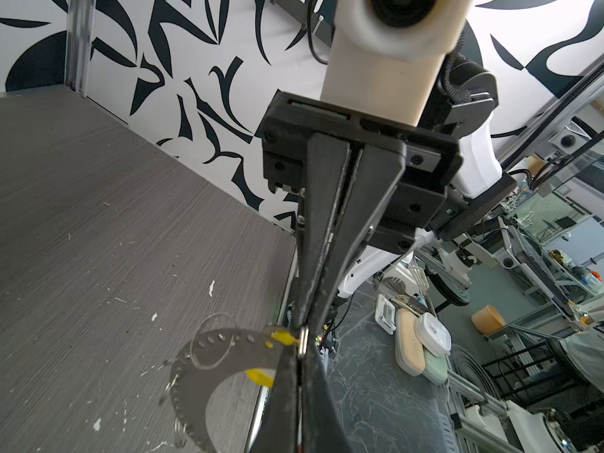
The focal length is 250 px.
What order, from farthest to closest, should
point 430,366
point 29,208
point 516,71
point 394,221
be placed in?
point 430,366 > point 516,71 > point 29,208 > point 394,221

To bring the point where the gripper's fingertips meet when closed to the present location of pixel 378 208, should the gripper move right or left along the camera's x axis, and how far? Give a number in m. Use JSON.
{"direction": "right", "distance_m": 0.034}

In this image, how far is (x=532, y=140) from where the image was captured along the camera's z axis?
56.7cm

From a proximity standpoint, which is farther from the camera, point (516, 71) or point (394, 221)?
point (516, 71)

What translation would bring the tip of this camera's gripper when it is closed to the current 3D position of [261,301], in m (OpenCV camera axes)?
(-0.086, 0.104, 0.459)

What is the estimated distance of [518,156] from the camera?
590 mm

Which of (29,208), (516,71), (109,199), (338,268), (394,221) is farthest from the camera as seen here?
(516,71)

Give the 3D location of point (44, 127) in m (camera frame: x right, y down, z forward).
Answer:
(-0.544, -0.195, 0.518)

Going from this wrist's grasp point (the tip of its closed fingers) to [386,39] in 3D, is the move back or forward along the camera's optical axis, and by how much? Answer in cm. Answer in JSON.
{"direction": "back", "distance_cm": 2.0}

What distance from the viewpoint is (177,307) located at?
44.6 cm

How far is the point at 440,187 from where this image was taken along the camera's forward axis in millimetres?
134

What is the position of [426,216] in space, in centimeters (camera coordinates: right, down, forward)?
(6.9, -0.5, 14.2)

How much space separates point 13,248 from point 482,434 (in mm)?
1007

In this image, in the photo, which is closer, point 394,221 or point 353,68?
point 353,68

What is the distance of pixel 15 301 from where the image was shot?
33.3 cm

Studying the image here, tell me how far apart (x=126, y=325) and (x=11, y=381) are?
4.64 inches

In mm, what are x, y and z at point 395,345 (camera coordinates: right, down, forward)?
(248, 295, 689)

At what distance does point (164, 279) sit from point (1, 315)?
0.636 ft

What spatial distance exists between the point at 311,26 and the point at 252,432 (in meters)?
0.706

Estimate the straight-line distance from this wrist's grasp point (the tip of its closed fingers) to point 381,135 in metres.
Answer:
0.098

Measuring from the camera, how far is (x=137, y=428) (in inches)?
12.88

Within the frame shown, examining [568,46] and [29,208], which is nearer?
[29,208]

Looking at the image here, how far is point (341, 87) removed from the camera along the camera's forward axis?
11.5 cm

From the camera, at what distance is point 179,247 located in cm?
52.4

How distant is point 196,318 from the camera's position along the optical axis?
45.3cm

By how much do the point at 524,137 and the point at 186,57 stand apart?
826mm

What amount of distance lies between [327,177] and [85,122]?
745mm
